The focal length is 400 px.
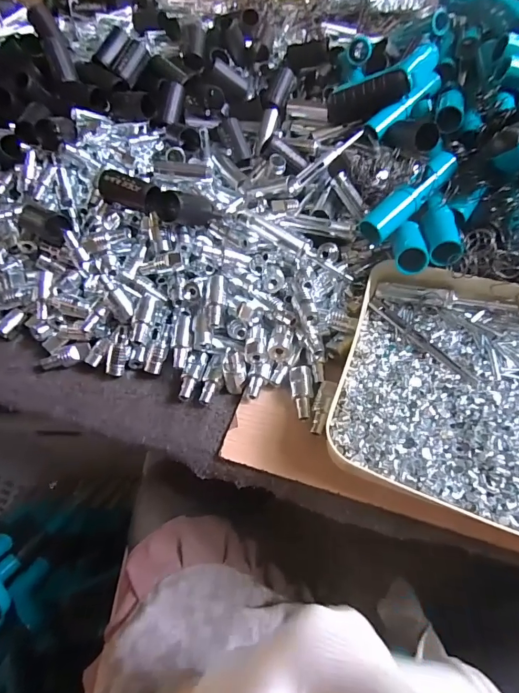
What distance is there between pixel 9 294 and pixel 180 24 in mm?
534

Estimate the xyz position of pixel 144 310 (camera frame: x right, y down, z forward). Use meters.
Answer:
(-0.115, -0.036, 0.402)

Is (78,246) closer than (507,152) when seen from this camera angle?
No

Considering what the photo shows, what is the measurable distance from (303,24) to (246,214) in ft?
2.392

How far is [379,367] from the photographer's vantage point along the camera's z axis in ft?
1.178

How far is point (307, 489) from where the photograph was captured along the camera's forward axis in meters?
0.349

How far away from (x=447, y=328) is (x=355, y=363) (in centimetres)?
10.0

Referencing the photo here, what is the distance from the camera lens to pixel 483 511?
28.4 centimetres

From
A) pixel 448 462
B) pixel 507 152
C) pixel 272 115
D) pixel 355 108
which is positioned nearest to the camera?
pixel 448 462

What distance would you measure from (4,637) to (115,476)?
314 mm

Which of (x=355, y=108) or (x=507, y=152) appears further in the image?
(x=355, y=108)

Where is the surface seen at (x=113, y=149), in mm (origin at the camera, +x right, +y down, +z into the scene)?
(-194, -262, 527)

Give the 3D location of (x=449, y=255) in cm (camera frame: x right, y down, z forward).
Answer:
(18.0, -8.6, 37.3)

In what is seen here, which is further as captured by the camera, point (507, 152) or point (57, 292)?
point (57, 292)

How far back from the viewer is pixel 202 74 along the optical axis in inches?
25.86

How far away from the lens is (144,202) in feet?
1.436

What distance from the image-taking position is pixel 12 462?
879 millimetres

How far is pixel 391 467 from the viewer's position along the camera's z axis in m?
0.305

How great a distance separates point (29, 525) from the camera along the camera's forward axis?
2.610ft

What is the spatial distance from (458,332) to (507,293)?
55 mm

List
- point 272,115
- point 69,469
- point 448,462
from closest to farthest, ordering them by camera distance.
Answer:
point 448,462 → point 272,115 → point 69,469

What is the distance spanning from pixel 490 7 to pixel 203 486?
0.705 meters

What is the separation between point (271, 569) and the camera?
0.584 meters
